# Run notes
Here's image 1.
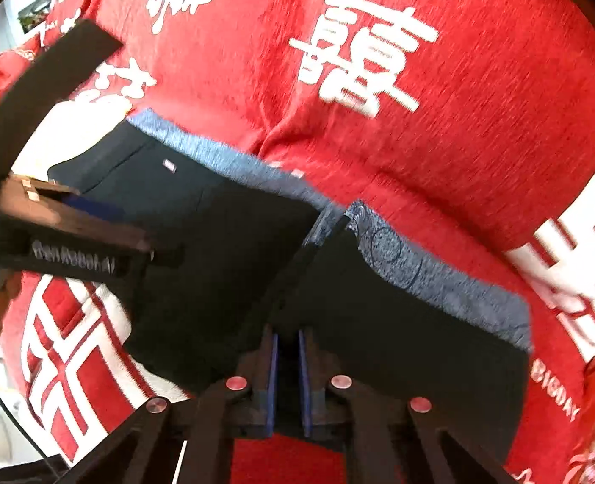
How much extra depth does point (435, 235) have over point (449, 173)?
Close to 43 millimeters.

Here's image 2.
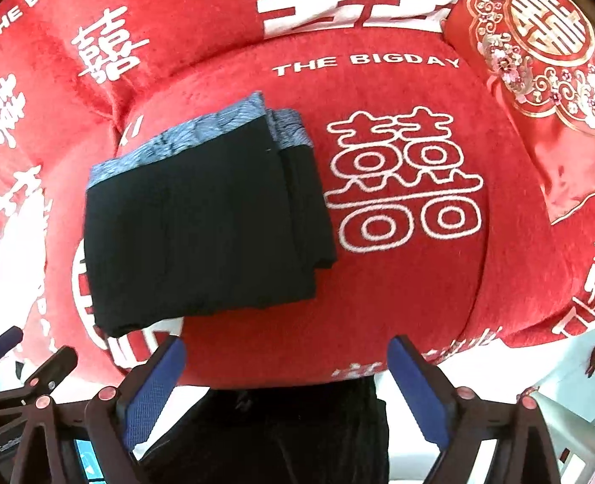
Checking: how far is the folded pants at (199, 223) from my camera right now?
214 millimeters or so.

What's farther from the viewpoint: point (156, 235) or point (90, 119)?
That's point (90, 119).

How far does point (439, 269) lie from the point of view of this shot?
Close to 250 millimeters.

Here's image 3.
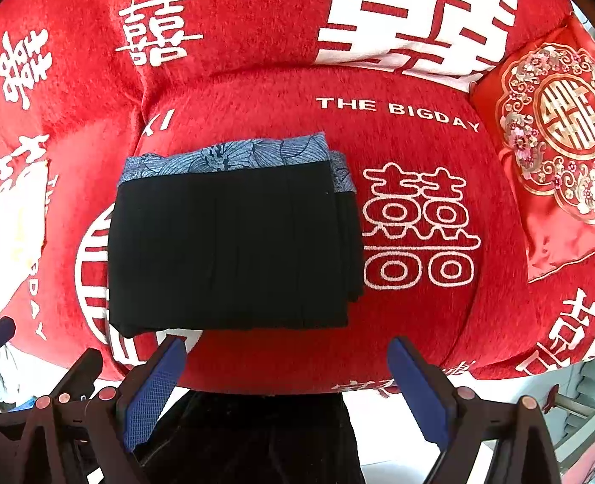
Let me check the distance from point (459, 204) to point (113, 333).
Just about 553 millimeters.

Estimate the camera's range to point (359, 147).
351 millimeters.

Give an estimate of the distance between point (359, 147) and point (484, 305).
That's roughly 290 millimeters.

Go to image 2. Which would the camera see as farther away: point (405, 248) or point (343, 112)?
Point (343, 112) is the more distant one.

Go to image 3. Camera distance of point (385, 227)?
316 millimeters.

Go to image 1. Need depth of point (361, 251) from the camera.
199 millimeters, roughly.

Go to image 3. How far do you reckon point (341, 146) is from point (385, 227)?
About 132 millimeters apart.

